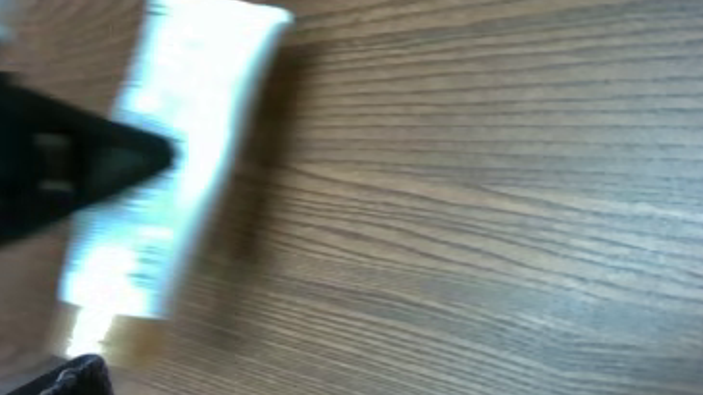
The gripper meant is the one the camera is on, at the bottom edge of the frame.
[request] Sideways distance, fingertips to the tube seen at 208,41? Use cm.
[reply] left by 11.7 cm
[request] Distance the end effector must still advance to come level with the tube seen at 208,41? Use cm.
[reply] 27.4 cm
